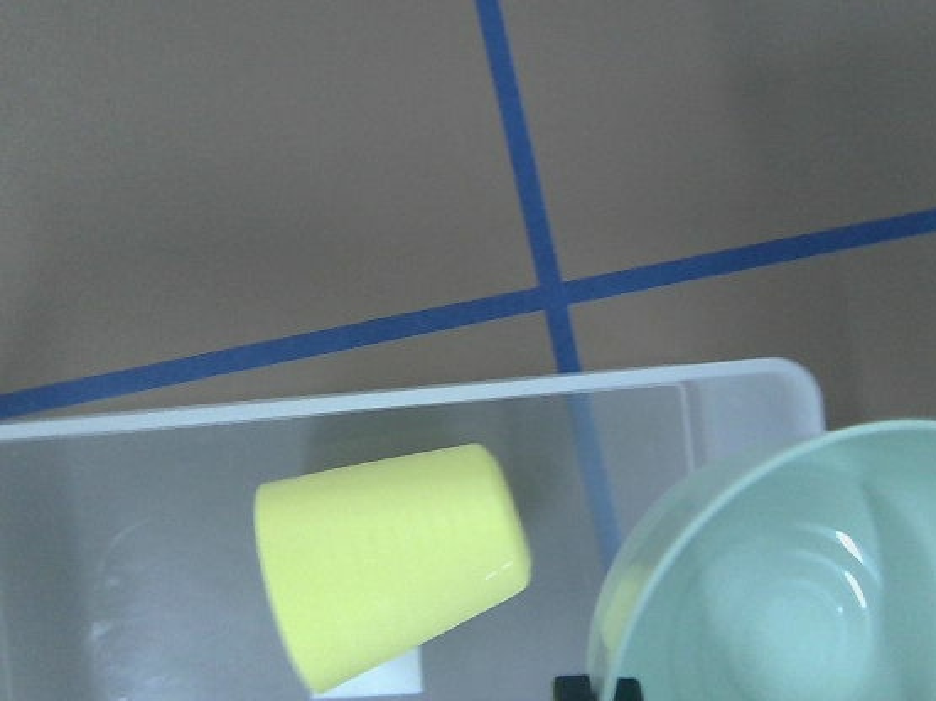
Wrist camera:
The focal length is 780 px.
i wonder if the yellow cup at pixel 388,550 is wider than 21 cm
No.
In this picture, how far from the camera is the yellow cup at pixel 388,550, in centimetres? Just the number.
25.9
